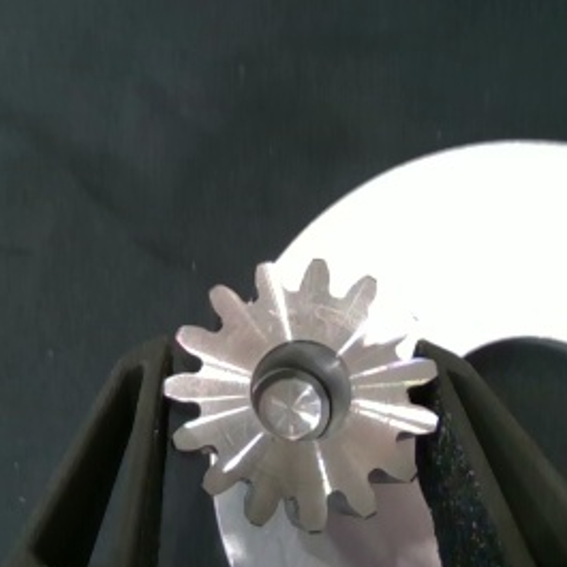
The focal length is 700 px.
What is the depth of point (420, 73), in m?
0.166
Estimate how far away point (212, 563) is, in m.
0.156
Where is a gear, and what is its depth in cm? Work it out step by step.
Pixel: (296, 388)
Endpoints: (219, 286), (375, 504)
Size in the image = √((375 - 219)² + (504 - 286)²) = 268 px
Physical size ≈ 4.0 cm
Depth = focal length × physical size / size in the image = 700 × 4.0 / 268 = 10.4 cm
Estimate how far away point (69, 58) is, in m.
0.166
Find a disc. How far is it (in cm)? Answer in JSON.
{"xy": [471, 234], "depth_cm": 15.5}
